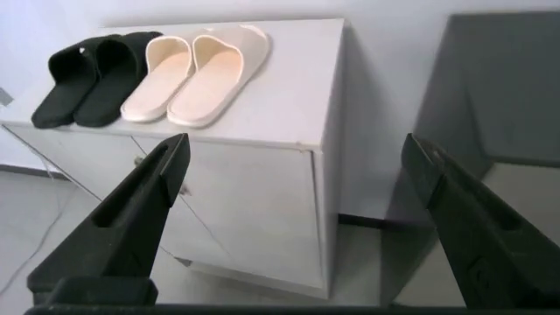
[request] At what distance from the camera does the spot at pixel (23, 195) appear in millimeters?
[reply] 1321 millimetres.
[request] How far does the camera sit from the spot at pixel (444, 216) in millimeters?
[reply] 97 millimetres.
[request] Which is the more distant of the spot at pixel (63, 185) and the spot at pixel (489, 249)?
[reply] The spot at pixel (63, 185).
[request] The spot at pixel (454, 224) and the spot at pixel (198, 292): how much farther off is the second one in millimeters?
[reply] 954 millimetres.
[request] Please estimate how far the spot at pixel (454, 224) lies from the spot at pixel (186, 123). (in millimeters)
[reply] 386 millimetres.
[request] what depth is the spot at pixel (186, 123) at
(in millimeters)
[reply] 419 millimetres.
